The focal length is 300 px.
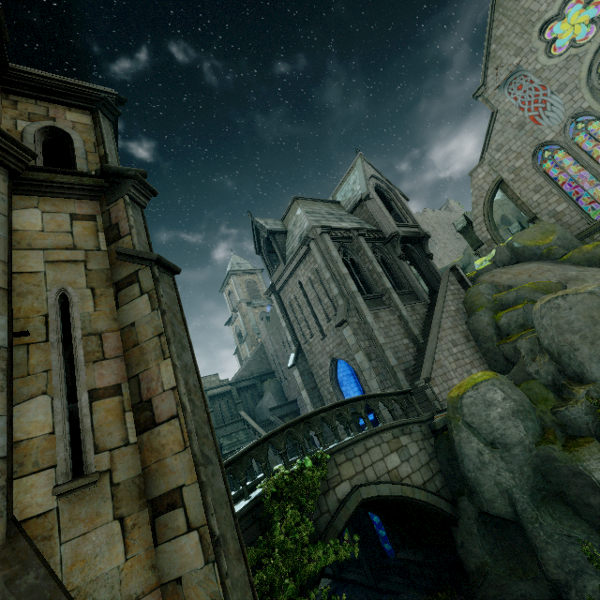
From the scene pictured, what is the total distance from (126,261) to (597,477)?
1260 cm

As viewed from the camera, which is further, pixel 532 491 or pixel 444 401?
pixel 444 401

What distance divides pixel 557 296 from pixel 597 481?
217 inches

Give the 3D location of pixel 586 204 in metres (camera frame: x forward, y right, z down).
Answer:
(27.97, 26.70, -8.87)

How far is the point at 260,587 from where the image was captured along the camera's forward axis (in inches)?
260

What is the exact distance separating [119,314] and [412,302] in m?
19.1

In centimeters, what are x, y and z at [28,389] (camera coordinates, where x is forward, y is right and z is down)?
(423, -383, 126)

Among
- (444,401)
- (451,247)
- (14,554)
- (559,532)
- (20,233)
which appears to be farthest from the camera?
(451,247)

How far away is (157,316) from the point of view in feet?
16.6

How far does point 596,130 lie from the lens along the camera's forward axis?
3634 cm

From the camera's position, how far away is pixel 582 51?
19797 millimetres

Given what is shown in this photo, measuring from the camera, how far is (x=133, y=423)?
15.0ft

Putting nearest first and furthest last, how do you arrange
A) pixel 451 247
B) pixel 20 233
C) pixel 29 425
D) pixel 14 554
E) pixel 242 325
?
pixel 14 554 → pixel 29 425 → pixel 20 233 → pixel 242 325 → pixel 451 247

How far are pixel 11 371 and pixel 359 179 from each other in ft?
86.0

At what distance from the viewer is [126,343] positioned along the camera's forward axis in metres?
5.07

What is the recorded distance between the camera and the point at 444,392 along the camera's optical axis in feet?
44.9

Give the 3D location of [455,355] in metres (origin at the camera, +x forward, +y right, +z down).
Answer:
(15.53, 8.03, 2.89)

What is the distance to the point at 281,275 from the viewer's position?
23.5 metres

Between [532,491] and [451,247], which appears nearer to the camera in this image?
[532,491]

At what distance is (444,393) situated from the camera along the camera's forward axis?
1366cm

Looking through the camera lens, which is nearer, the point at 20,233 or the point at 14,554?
the point at 14,554

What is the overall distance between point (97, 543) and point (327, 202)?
1066 inches

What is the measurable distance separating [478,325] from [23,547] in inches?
749
